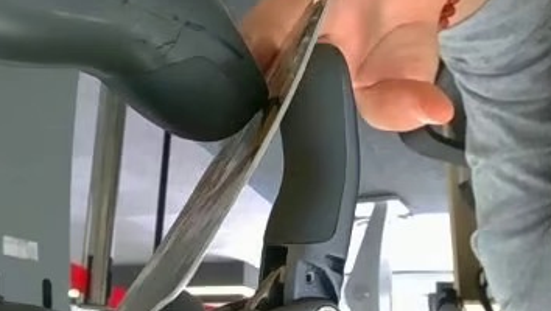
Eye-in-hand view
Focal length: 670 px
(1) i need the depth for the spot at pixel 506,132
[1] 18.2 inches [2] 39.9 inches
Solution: 1
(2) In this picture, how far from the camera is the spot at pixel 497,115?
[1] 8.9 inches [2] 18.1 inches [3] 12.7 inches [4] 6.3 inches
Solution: 2
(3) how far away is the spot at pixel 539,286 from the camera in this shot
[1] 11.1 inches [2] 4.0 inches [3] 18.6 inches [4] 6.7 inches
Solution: 3
